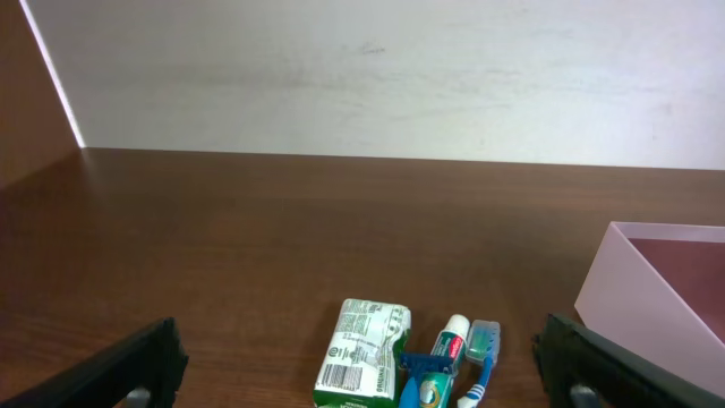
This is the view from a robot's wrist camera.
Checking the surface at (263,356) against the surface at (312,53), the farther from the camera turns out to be the surface at (312,53).
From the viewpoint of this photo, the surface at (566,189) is 53.6 centimetres away.
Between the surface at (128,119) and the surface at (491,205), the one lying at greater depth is the surface at (128,119).
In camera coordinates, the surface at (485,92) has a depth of 56.0 centimetres.
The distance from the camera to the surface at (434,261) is 39.1 centimetres.
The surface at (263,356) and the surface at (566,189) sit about 47.3 centimetres from each other.
